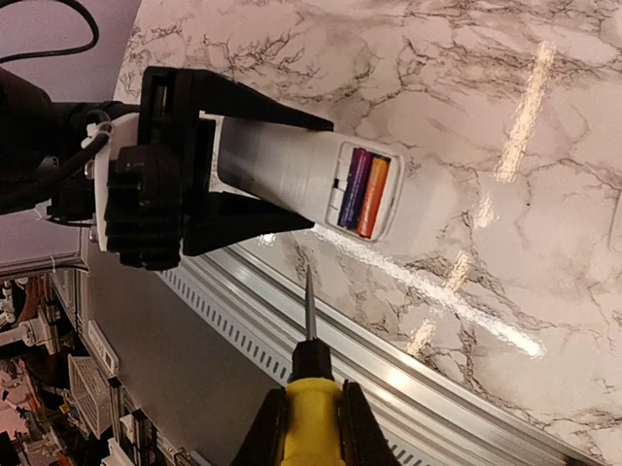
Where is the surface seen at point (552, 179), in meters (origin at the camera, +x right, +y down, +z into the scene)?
(0.183, -0.038, 0.198)

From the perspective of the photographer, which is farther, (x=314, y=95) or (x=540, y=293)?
(x=314, y=95)

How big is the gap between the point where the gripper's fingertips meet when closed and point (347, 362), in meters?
0.234

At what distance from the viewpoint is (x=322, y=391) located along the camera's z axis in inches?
3.45

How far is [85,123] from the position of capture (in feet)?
0.516

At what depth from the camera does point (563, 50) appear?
0.176 meters

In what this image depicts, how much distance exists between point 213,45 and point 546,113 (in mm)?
374

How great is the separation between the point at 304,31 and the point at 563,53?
0.240 metres

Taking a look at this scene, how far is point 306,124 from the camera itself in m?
0.173

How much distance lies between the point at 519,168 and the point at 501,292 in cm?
9.6

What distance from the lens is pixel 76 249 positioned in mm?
676

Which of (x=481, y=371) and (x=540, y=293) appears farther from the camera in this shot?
(x=481, y=371)

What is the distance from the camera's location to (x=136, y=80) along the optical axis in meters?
0.480

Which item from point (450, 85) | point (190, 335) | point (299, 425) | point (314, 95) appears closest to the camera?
point (299, 425)

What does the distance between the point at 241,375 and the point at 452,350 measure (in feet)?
0.868

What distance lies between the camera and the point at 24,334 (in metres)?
0.921

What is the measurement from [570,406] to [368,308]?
21.0cm

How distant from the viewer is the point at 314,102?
0.302 meters

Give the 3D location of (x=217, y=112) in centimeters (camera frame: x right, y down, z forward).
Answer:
(-4.2, -5.8, 15.4)

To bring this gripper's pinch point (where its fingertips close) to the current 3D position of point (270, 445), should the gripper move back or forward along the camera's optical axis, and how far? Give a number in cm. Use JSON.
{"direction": "back", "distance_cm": 3.0}

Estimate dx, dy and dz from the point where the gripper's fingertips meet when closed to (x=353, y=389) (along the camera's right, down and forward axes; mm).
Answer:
(12, -7, -8)

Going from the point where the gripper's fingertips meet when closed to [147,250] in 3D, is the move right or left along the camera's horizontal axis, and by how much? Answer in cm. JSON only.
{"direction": "left", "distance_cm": 5.0}

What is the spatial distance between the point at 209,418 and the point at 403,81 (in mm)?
521

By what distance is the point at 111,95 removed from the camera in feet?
1.854

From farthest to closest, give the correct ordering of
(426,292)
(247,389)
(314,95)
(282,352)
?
1. (247,389)
2. (282,352)
3. (314,95)
4. (426,292)

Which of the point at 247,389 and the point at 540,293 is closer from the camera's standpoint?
the point at 540,293

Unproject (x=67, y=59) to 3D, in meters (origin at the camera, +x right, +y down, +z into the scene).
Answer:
(-0.442, -0.320, 0.463)
